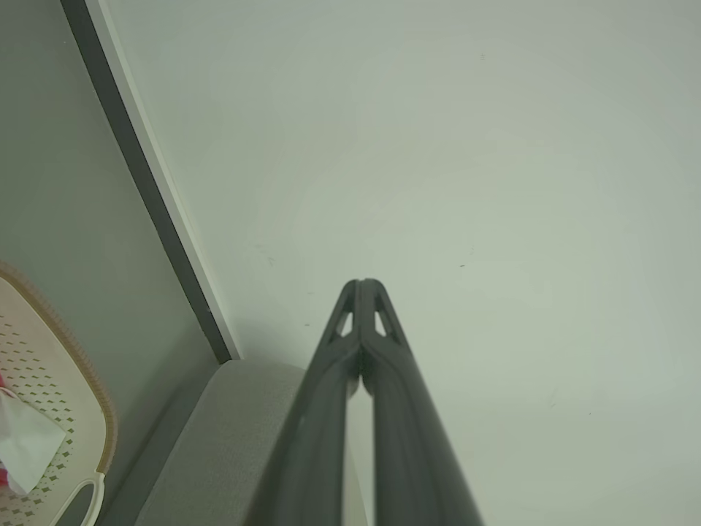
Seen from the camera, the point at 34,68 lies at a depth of 48.3 centimeters.
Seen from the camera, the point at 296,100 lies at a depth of 56.4 centimeters.
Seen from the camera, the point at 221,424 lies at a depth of 62.1 centimeters.
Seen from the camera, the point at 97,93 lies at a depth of 57.9 centimeters.
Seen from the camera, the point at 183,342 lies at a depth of 78.2 centimeters.
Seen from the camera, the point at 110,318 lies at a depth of 60.0 centimeters.
